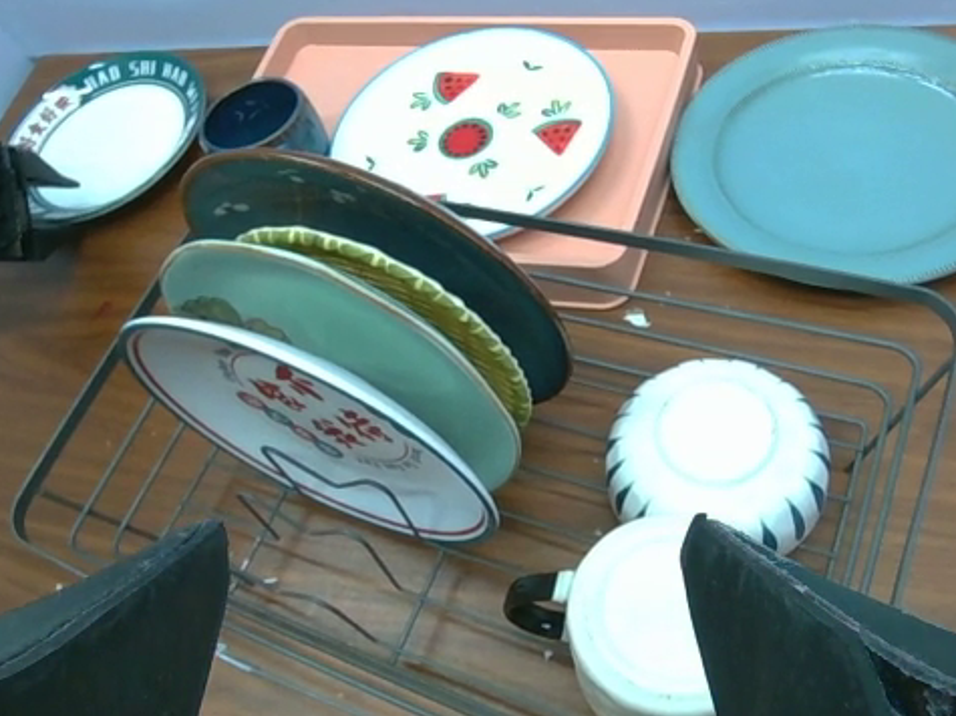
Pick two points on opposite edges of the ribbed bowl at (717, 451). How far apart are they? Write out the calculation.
Real size ≈ 10.3 cm
Edge pixels: (612, 428), (830, 469)
Size in pixels = √((830 − 612)² + (469 − 428)²) = 222 px
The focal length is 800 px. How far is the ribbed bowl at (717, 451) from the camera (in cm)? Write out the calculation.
Distance = focal length × real size ÷ size in pixels = 800 × 10.3 ÷ 222 = 37.1 cm
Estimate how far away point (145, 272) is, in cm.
61.8
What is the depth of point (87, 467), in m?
0.547
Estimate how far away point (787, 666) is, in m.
0.103
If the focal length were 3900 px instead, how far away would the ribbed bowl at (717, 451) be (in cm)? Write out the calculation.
Distance = focal length × real size ÷ size in pixels = 3900 × 10.3 ÷ 222 = 180.9 cm
